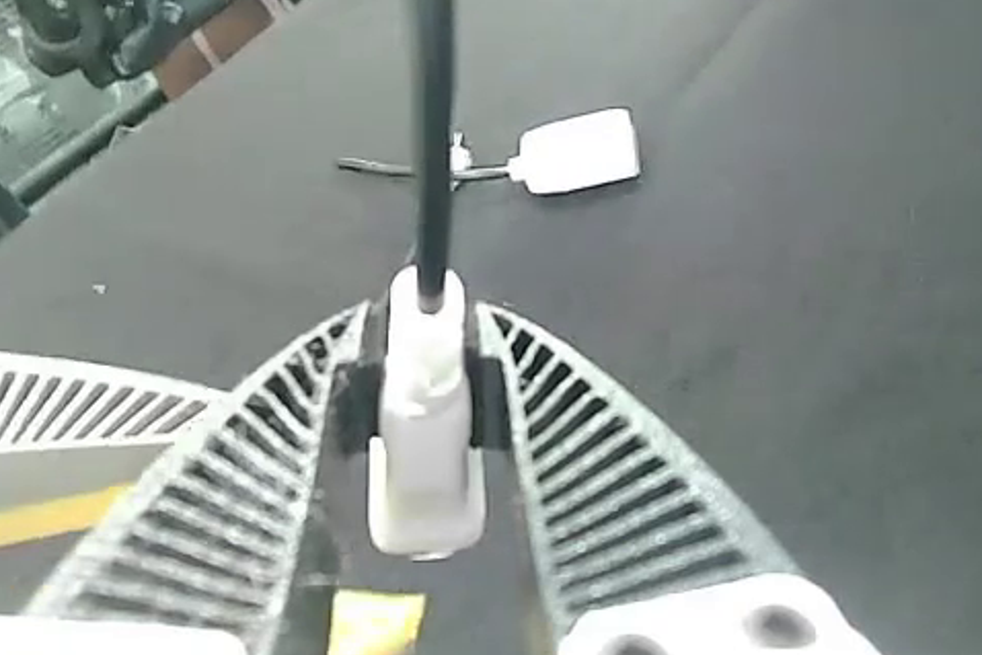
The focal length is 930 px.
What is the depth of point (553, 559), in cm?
8.8
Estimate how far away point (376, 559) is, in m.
0.31
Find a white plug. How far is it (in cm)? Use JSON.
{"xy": [428, 471], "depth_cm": 12.0}
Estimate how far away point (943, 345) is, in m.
0.29
